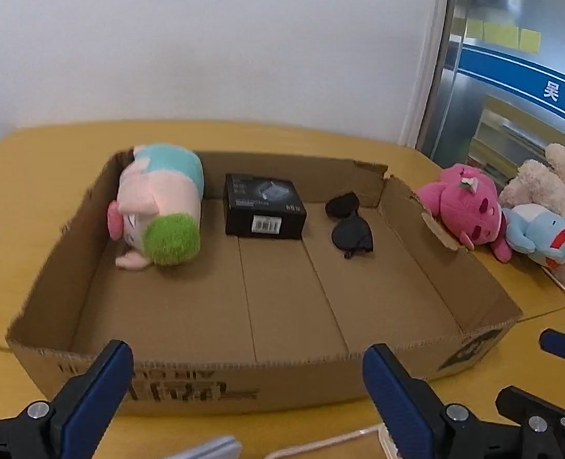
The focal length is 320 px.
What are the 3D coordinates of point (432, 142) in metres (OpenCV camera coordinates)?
(0.556, -0.325, 1.057)

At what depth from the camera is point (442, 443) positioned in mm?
61

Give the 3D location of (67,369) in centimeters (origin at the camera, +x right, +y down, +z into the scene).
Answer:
(-12.4, 8.1, 14.2)

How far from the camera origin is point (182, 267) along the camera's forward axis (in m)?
0.340

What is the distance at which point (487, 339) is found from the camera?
0.802 feet

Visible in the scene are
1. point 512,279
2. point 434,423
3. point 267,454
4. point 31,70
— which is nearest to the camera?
point 434,423

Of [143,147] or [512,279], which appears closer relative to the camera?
[143,147]

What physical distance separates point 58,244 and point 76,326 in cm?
8.1

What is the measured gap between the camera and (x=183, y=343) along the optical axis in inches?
10.17

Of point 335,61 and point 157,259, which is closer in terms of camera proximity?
point 157,259

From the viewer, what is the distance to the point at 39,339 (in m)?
0.170

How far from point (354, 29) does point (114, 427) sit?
41.50 inches

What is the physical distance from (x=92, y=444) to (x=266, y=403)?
0.548 feet

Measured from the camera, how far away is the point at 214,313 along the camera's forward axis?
295mm

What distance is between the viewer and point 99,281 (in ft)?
0.968

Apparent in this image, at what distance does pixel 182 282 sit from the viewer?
0.322 metres

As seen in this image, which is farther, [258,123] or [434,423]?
[258,123]

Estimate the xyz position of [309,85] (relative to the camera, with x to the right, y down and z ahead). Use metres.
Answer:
(0.091, -0.438, 0.903)

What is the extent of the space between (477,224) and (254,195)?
39.3cm

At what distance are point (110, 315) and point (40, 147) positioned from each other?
0.610m

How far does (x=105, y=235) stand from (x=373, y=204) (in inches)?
17.03

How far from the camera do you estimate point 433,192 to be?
1.911 ft

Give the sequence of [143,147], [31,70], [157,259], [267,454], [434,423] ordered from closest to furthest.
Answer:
[434,423] → [267,454] → [157,259] → [143,147] → [31,70]
